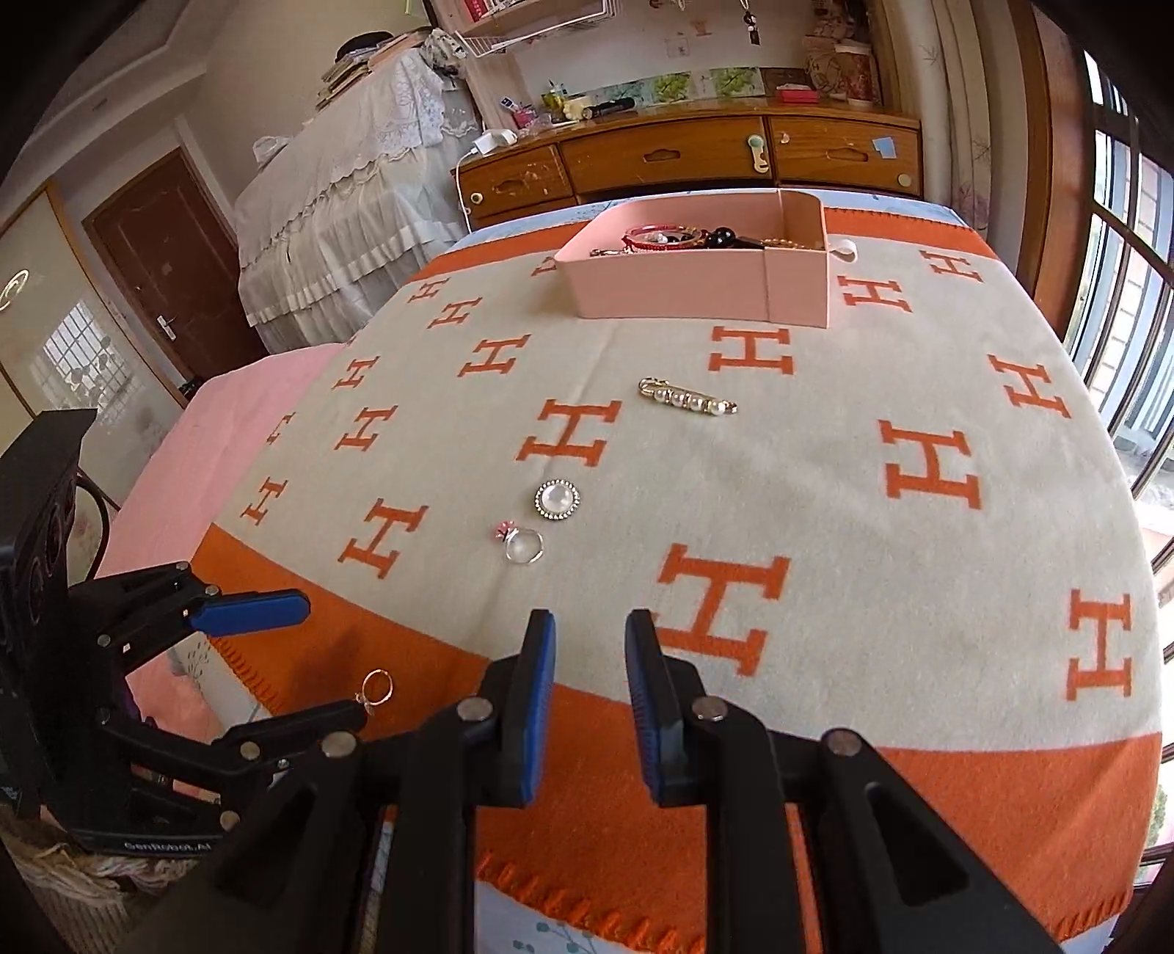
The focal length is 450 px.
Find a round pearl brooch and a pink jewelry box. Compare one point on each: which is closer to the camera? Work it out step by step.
Round pearl brooch: pixel (557, 500), depth: about 19.6 cm
Pink jewelry box: pixel (695, 289), depth: about 24.0 cm
Comparison: 19.6 < 24.0
Answer: round pearl brooch
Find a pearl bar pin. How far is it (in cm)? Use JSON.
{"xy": [688, 396], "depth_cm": 21.0}
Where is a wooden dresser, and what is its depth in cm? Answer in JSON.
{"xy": [688, 161], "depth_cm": 76.5}
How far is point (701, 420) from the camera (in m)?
0.204
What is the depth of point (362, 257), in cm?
119.2
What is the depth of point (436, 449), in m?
0.254
